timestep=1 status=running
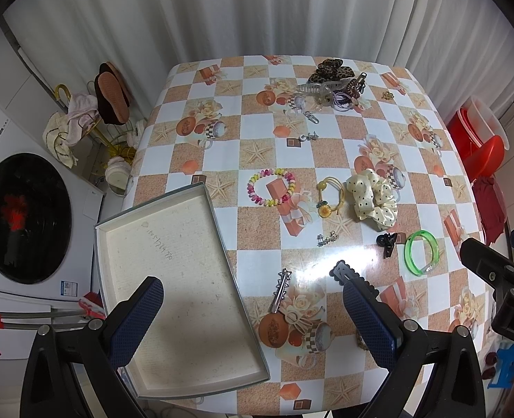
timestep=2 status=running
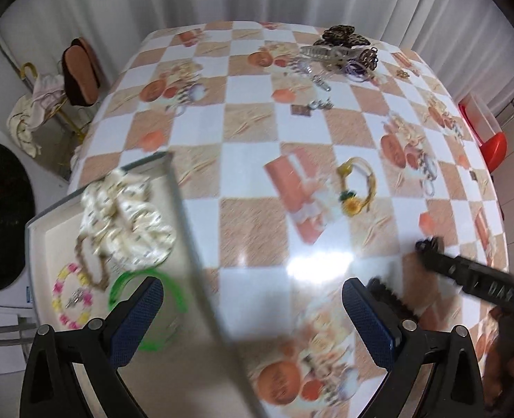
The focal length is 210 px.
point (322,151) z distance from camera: 9.1 inches
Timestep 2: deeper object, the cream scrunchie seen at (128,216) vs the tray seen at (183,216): the tray
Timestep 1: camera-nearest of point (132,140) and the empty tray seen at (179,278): the empty tray seen at (179,278)
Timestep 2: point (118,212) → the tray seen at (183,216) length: 2.4 inches
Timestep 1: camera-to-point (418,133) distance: 14.7 inches
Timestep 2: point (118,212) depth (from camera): 6.3 inches
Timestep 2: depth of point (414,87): 12.2 inches
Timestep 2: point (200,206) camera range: 8.0 inches
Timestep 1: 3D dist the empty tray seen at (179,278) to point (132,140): 33.8 inches
